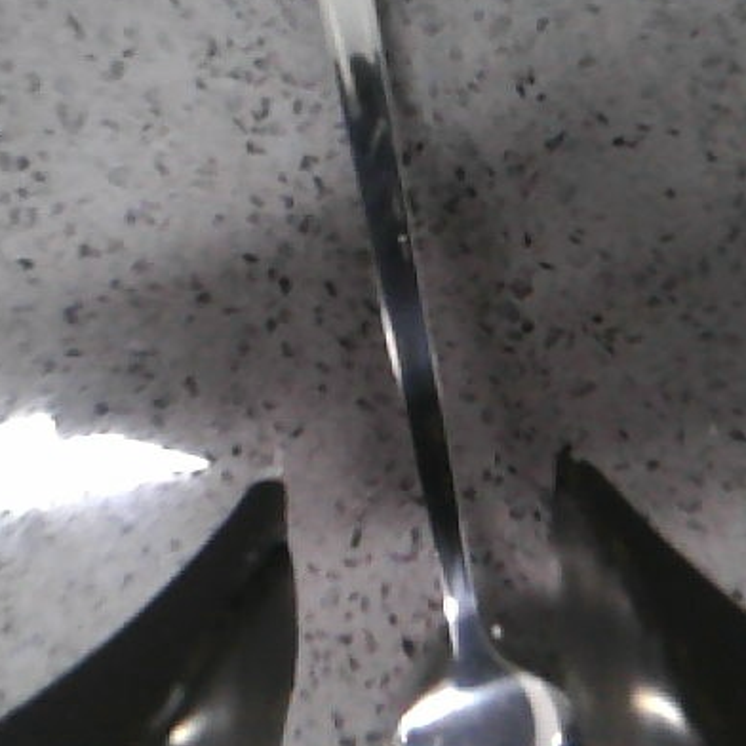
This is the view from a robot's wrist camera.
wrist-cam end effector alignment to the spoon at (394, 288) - left: 0.005 meters; up: 0.019 meters
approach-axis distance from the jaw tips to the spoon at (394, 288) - 0.039 meters
